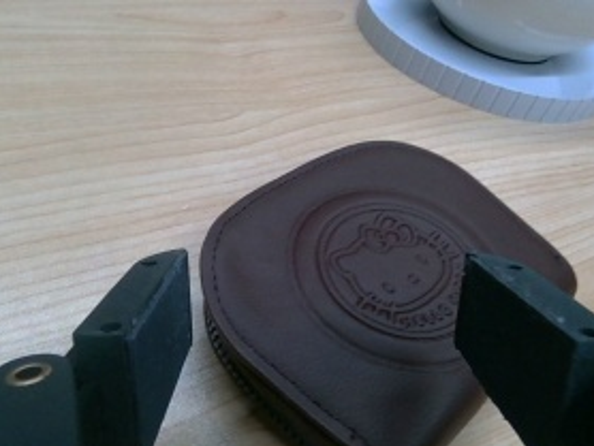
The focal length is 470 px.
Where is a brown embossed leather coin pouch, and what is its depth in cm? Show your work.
Pixel: (334, 250)
Edge pixels: (248, 195), (480, 403)
Span in the image = sqrt((480 - 248)**2 + (403 - 195)**2) = 312 px
Physical span ~ 8.5 cm
Depth = focal length * physical span / span in the image = 470 * 8.5 / 312 = 12.8 cm
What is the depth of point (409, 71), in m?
0.262
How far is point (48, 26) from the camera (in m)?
0.226
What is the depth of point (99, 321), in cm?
7.1
